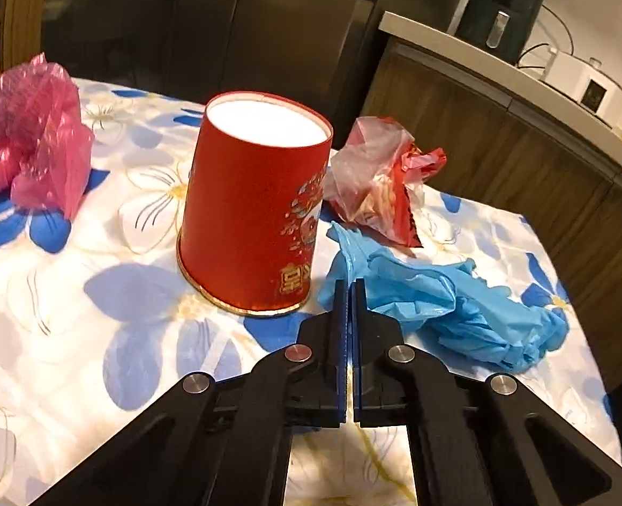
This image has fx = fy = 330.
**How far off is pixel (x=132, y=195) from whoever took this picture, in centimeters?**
approximately 18 centimeters

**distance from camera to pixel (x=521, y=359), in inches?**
approximately 6 inches

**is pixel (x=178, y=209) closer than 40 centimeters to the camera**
yes

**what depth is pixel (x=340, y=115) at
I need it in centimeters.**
approximately 72 centimeters

